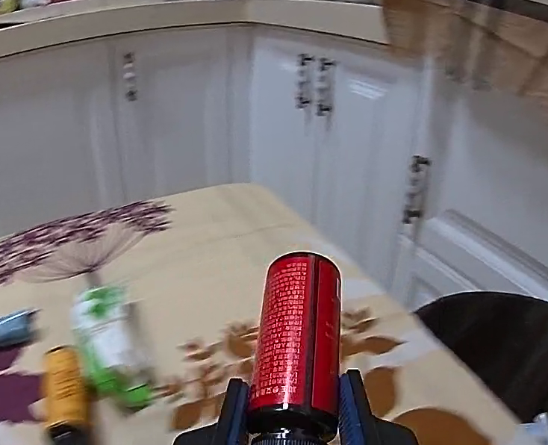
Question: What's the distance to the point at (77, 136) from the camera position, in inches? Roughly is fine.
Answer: About 39 inches.

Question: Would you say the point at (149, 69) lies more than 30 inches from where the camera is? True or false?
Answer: True.

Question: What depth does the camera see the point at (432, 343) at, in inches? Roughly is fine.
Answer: The point at (432, 343) sits about 10 inches away.

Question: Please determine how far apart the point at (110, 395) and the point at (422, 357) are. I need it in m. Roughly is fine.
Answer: Looks like 0.17 metres.

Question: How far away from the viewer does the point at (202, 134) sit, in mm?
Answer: The depth is 1170 millimetres.

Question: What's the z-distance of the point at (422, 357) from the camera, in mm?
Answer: The point at (422, 357) sits about 244 millimetres away.

